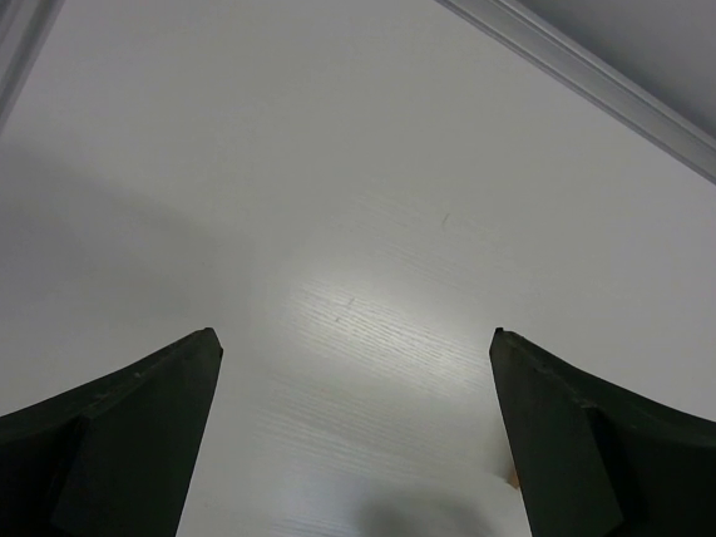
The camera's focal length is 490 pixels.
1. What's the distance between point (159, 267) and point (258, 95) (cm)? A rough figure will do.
16 centimetres
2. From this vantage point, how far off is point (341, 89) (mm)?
414 millimetres
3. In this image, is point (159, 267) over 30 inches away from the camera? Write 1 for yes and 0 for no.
0
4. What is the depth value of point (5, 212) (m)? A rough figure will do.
0.35 metres
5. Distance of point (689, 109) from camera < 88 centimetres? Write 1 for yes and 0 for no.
1
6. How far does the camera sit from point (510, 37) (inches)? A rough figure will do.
18 inches
